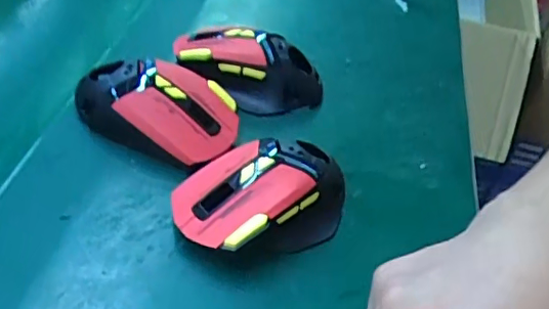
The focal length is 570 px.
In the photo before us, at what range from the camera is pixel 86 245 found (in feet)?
1.072

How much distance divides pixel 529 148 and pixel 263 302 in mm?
739

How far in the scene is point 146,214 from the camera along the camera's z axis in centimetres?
35.2

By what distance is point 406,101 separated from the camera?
481 mm

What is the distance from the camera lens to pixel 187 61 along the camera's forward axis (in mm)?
452

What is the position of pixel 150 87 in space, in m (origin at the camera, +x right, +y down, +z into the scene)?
(-0.084, -0.045, 0.385)

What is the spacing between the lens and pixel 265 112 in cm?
43.6

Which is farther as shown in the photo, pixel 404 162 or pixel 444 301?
pixel 404 162

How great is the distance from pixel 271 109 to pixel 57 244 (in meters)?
0.185

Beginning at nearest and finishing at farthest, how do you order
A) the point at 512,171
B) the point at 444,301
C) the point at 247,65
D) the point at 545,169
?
1. the point at 444,301
2. the point at 545,169
3. the point at 247,65
4. the point at 512,171

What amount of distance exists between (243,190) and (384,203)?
4.32 inches

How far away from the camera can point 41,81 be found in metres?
0.476

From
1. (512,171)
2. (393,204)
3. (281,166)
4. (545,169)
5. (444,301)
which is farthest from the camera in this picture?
(512,171)

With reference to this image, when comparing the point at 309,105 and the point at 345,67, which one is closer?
the point at 309,105

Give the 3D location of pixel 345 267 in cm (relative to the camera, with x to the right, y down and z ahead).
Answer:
(4.3, 6.9, 34.7)

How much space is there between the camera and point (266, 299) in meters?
0.320

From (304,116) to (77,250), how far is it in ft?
0.647

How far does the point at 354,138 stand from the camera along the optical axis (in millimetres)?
428

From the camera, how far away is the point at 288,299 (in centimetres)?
32.3

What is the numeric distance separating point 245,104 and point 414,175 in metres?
0.137

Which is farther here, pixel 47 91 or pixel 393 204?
pixel 47 91

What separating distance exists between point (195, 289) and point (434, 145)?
22.4 cm

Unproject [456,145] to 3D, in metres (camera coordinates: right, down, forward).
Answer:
(0.143, -0.007, 0.449)
